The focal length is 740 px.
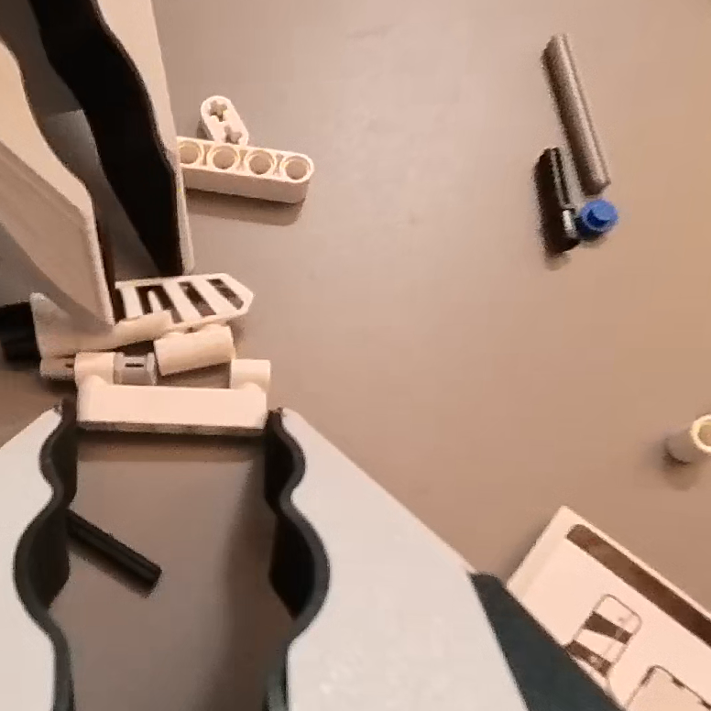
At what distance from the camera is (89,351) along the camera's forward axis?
149 millimetres

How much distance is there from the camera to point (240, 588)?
143mm

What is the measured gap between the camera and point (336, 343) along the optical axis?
0.550 feet

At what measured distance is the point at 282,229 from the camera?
0.577ft

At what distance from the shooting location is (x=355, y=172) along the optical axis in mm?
184

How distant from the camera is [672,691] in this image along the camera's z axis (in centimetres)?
14.9

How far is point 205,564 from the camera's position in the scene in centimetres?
14.3
